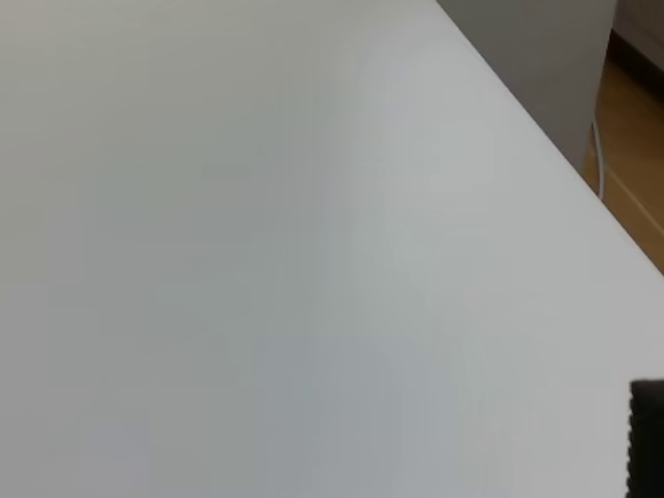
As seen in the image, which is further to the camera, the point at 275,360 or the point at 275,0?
the point at 275,0

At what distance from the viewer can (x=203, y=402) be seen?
36.7cm

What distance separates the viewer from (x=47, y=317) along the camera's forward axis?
15.84 inches

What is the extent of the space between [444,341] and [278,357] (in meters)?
0.065

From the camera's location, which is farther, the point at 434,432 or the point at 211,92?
the point at 211,92

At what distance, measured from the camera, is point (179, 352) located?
383 millimetres

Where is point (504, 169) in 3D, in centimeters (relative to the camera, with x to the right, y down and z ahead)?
(7.6, -3.5, 42.7)

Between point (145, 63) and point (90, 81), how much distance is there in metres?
0.029

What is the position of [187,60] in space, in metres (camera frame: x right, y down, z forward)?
(-0.074, -0.097, 0.500)

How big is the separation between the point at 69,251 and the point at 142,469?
11.6 centimetres

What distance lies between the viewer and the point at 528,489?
329mm

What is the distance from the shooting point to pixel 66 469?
0.356 m

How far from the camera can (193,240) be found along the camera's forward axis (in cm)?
42.1

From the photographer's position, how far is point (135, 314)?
398 mm

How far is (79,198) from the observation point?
17.49 inches

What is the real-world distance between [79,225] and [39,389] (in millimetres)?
85

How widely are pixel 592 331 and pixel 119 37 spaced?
29.6 cm

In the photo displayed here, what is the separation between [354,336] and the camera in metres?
0.379

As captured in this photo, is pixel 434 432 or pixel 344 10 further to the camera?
pixel 344 10

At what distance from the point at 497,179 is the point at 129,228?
6.43 inches

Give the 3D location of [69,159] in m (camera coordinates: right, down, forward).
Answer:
(-0.123, -0.042, 0.461)
